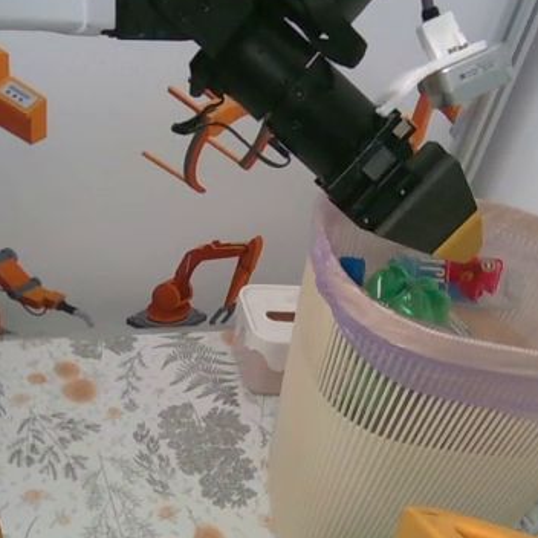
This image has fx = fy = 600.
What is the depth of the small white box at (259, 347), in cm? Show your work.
Physical size: about 14.1 cm
Edges: (252, 392), (270, 287)
Size in pixels = sqrt((270 - 252)^2 + (392 - 287)^2) = 107 px
Distance from the camera = focal length * physical size / size in pixels = 600 * 14.1 / 107 = 79.1 cm
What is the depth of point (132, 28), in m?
0.319
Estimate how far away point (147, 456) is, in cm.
64.7
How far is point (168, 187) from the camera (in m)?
0.789
